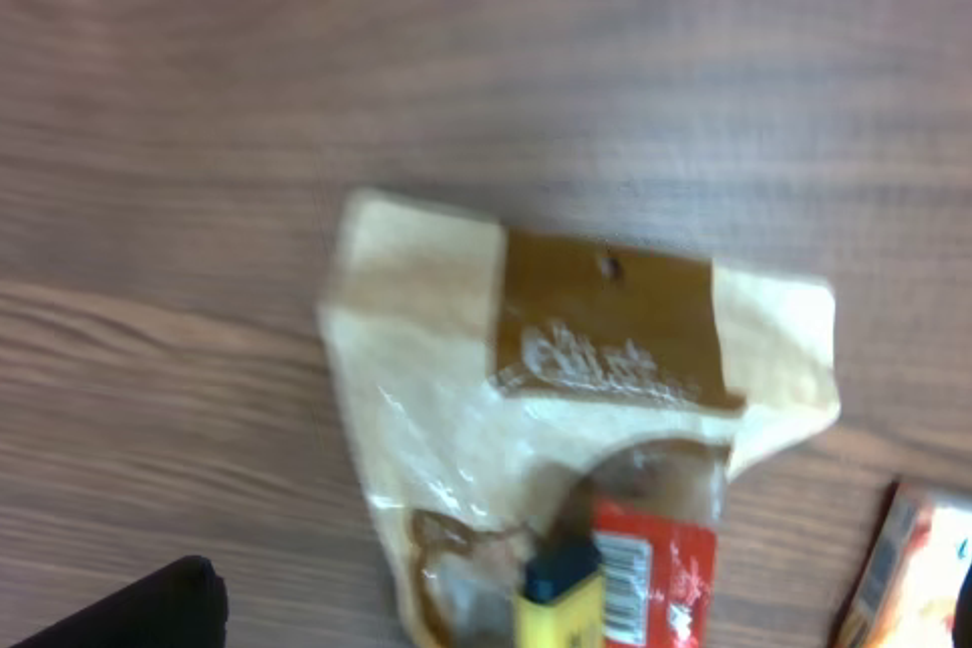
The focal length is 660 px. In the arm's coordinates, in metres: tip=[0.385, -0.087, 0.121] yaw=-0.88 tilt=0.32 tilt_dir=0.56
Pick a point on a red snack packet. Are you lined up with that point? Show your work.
Red snack packet: pixel (657, 550)
Spot straight below the gripper: (556, 443)
Offset right in the picture ≈ 0.027 m
Offset up in the picture ≈ -0.029 m
Picture right, in the arm's axes = (cos(yaw), sin(yaw)) = (cos(-0.88), sin(-0.88)) = (0.637, -0.771)
Picture up, in the arm's axes = (-sin(yaw), cos(yaw)) = (0.771, 0.637)
Move = offset right × picture right + offset up × picture up = 0.027 × (0.637, -0.771) + (-0.029) × (0.771, 0.637) = (-0.005, -0.039) m
Target = tip + move = (0.385, -0.087) + (-0.005, -0.039) = (0.380, -0.126) m
Length of the move = √((-0.005)² + (-0.039)²) = 0.039 m
Lined up (within 0.02 m)? 0.039 ≥ 0.02, so no
